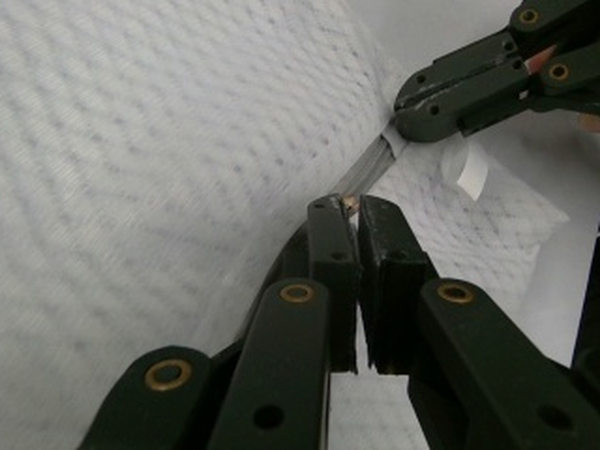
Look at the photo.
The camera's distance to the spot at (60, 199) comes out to 9.2cm.
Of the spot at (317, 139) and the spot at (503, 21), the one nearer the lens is the spot at (317, 139).
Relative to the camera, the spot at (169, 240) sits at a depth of 10.2cm.
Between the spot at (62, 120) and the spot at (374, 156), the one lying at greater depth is the spot at (374, 156).
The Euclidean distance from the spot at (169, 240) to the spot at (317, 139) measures 5.7cm.
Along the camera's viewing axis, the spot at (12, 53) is 9.4cm out.
